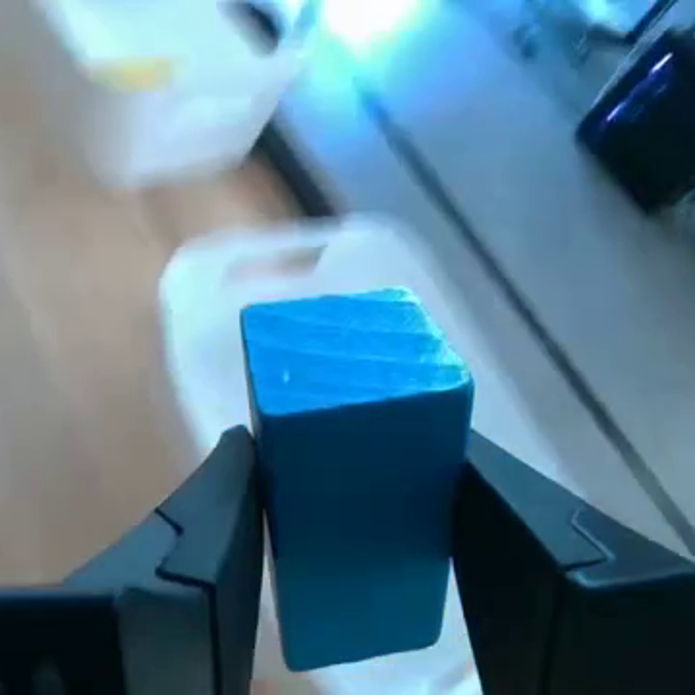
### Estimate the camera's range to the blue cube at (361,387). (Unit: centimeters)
8.3 cm

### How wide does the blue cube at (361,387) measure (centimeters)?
2.8 cm

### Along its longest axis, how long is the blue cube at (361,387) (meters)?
0.060 m

